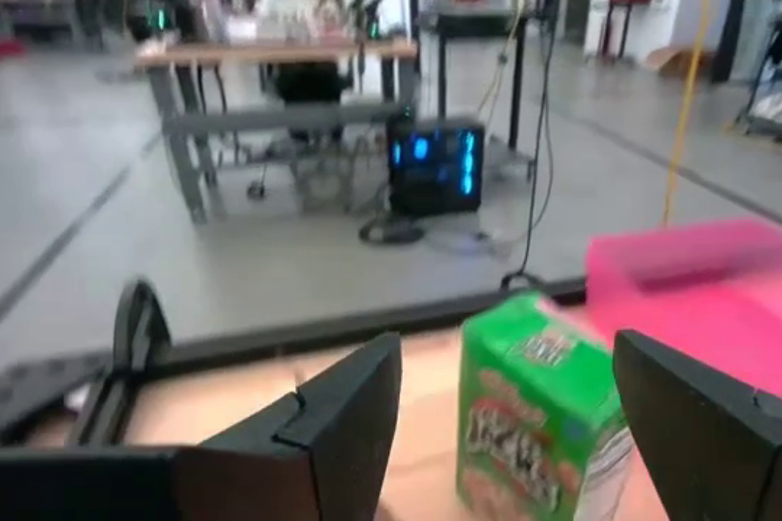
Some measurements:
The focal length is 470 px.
how far left right up down to get on the small green cardboard box at (537, 421)
A: 2.0 cm to the right, 6.5 cm up B: 2.0 cm to the right, 6.5 cm down
B
Please say distance from gripper finger tip until the long pink plastic tray at (747, 306).
A: 75.8 cm B: 21.3 cm C: 40.2 cm D: 11.3 cm
C
How much more must the gripper move forward for its fingers to be level with the small green cardboard box at (537, 421)?
A: 2.7 cm B: 5.6 cm
B
